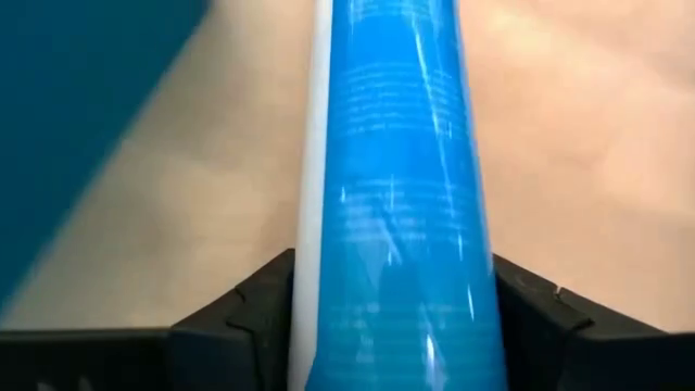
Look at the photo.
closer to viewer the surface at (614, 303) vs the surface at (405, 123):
The surface at (405, 123).
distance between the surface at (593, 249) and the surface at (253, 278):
5.2 inches.
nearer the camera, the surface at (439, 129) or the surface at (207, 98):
The surface at (439, 129).
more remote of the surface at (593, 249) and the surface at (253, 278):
The surface at (593, 249).
